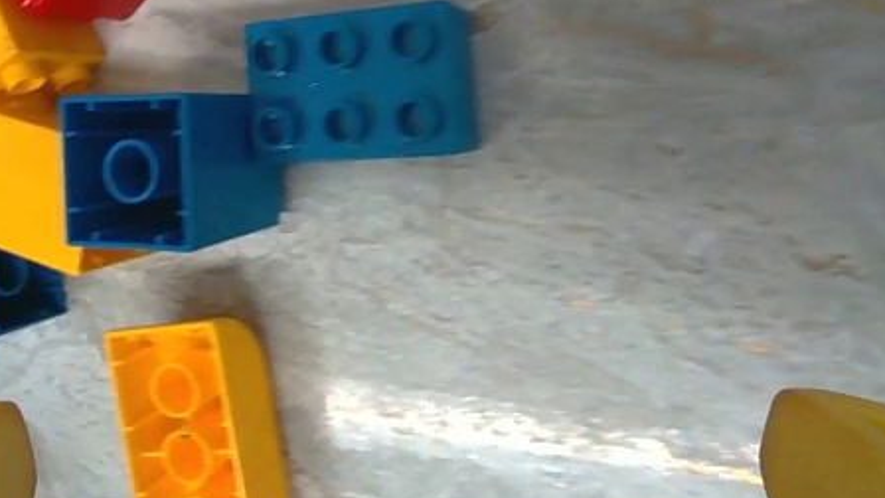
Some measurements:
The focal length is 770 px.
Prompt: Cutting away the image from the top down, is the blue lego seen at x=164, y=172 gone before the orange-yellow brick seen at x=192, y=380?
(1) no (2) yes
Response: (2) yes

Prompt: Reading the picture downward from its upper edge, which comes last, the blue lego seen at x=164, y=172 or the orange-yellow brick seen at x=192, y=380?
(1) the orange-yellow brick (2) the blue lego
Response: (1) the orange-yellow brick

